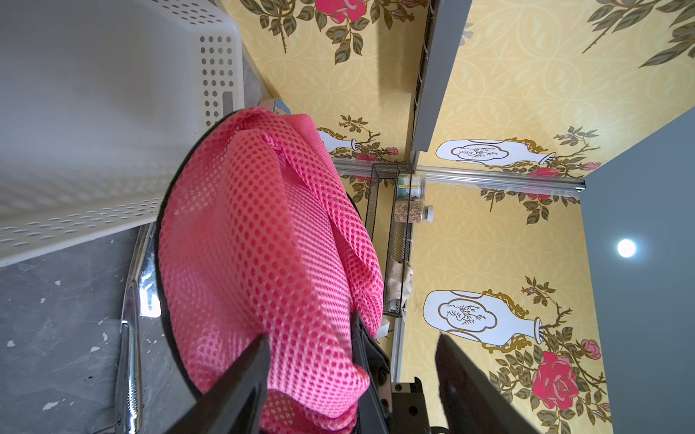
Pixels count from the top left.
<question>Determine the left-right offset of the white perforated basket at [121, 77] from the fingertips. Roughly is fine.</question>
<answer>11 in left</answer>
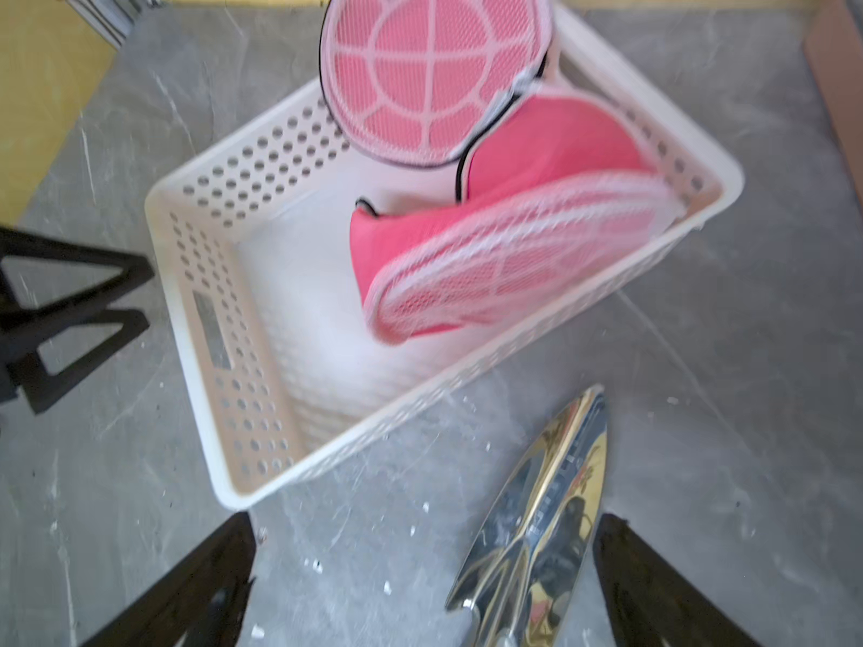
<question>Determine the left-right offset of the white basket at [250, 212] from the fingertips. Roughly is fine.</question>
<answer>7 in left</answer>
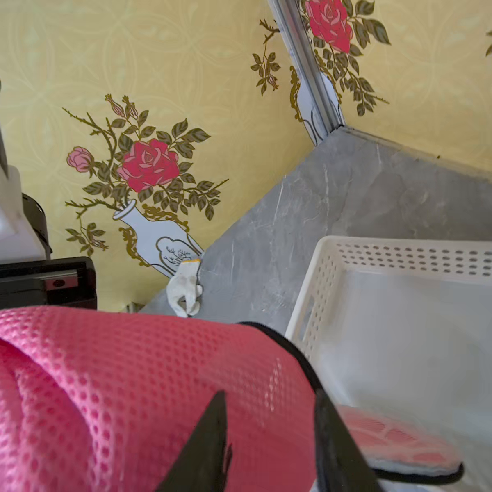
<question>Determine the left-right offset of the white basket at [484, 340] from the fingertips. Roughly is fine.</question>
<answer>11 in right</answer>
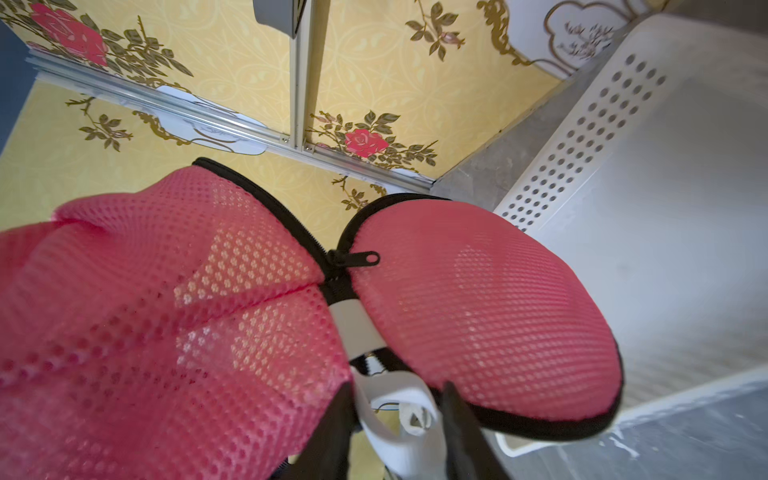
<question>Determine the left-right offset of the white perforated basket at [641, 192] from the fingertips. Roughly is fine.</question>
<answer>10 in right</answer>
